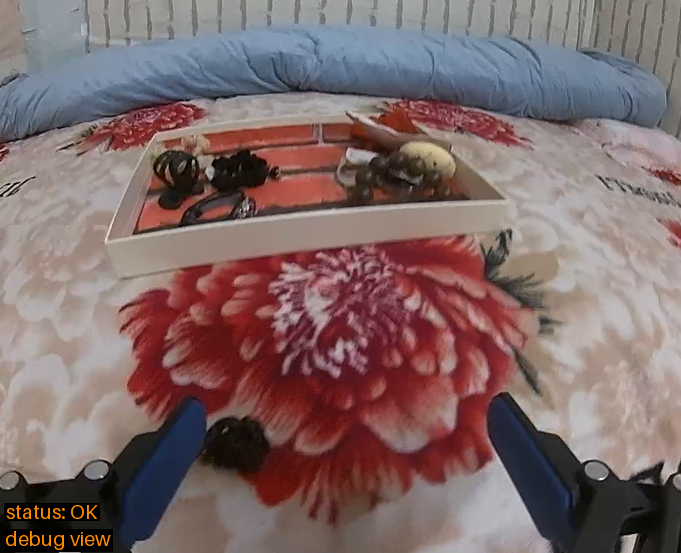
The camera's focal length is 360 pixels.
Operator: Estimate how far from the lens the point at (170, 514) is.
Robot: about 118 mm
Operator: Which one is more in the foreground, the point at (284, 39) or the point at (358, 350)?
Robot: the point at (358, 350)
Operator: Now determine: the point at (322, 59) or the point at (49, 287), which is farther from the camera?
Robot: the point at (322, 59)
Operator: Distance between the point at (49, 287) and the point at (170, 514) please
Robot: about 205 mm
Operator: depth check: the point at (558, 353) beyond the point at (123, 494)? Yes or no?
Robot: yes
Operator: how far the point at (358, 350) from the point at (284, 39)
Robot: about 724 mm
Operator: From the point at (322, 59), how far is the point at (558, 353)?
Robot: about 684 mm
